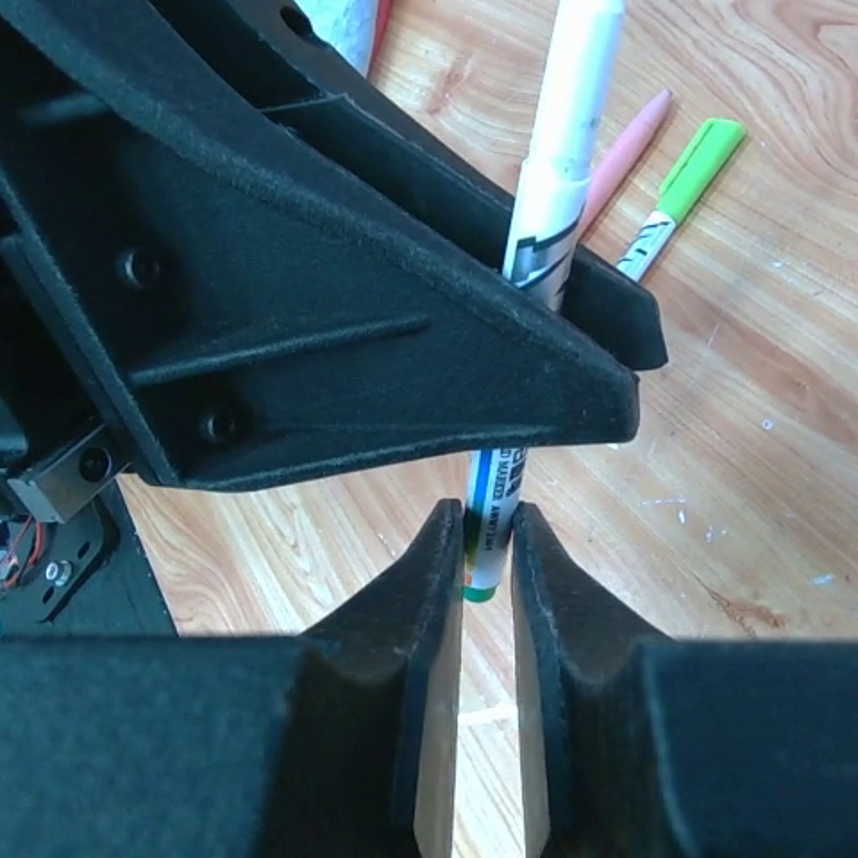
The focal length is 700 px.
Question: How far ahead along the tool axis is the green cap @ column 717, row 138 from the TCP?
A) 15.7 centimeters
B) 10.8 centimeters
Answer: A

Question: remaining end effector advance to the white pen @ column 555, row 183 in centimeters?
Answer: 0.5 centimeters

Question: does the tool need to go right to center on the green cap @ column 717, row 138
A) Yes
B) No
Answer: A

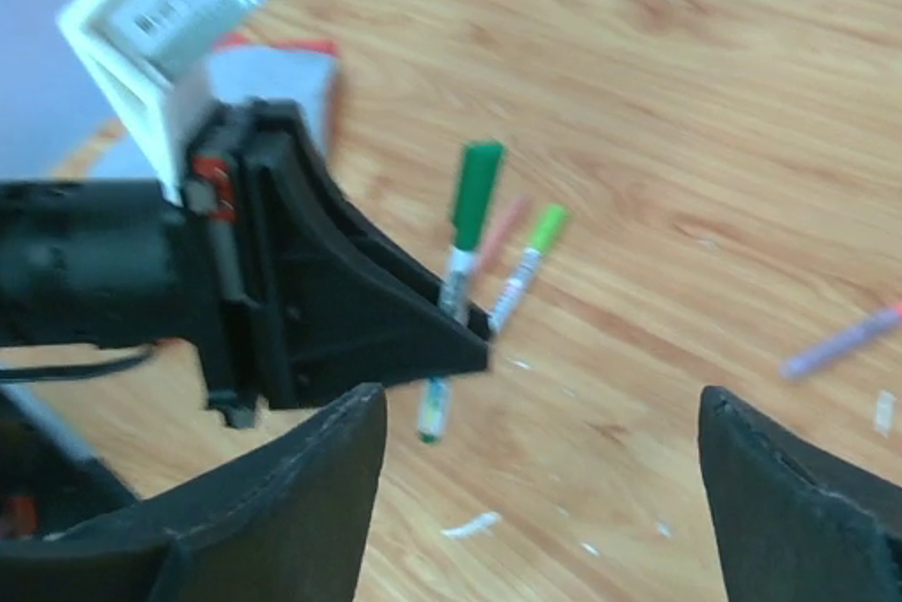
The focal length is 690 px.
Question: How far ahead along the tool axis is the pen @ column 876, row 324 from the TCP?
A) 10.1 centimeters
B) 18.1 centimeters
Answer: B

Question: does the tool need to go right to center on the pen @ column 876, row 324
A) No
B) Yes
Answer: B

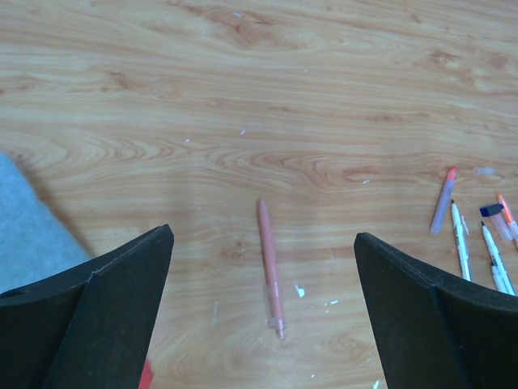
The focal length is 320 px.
Question: How far ahead along the tool axis is the white pen @ column 456, row 215 from the TCP?
A) 17.3 centimeters
B) 8.8 centimeters
Answer: A

Question: does the tool need to go right to center on the purple-grey pen @ column 443, row 203
A) No
B) Yes
Answer: B

